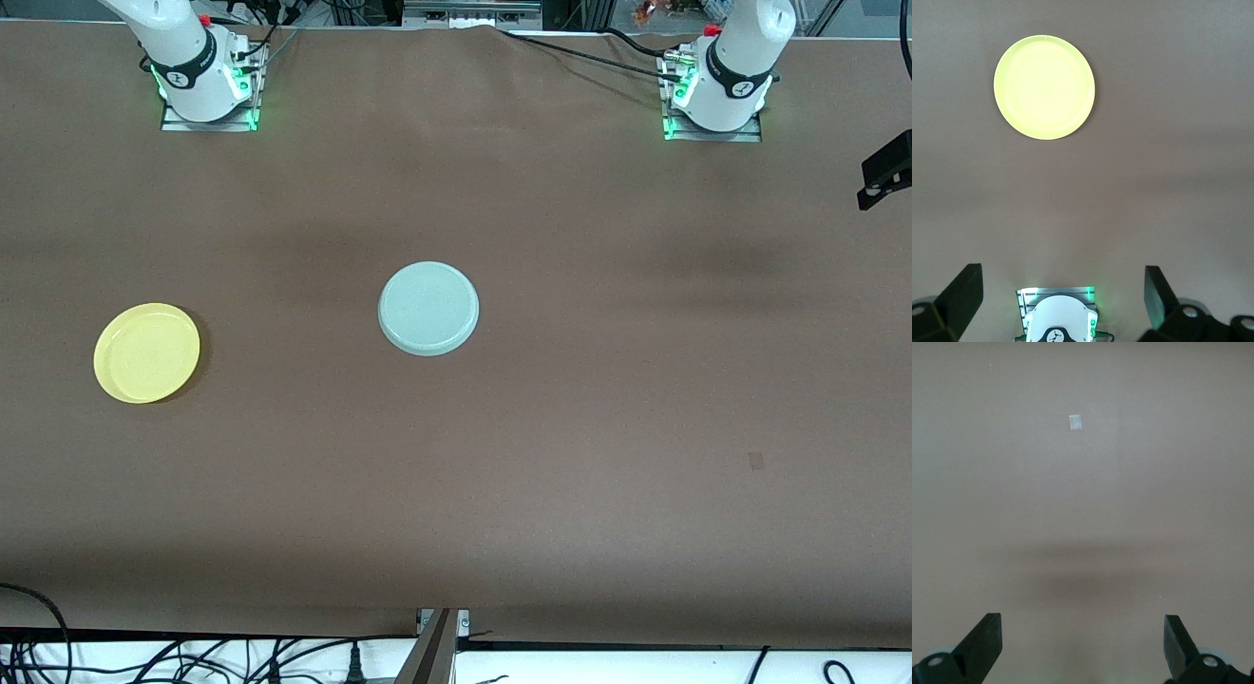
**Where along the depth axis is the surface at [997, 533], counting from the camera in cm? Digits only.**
63.2

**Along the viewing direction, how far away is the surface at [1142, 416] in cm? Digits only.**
58.6

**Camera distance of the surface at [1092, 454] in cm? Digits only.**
60.1

